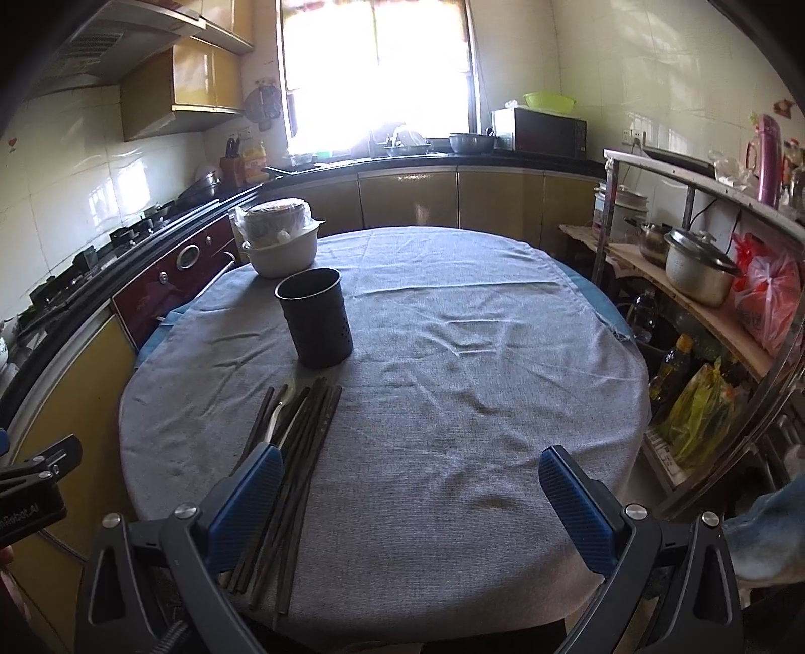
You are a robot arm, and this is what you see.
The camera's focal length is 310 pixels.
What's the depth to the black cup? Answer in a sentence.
That's 0.317 m.

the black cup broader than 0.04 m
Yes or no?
Yes.

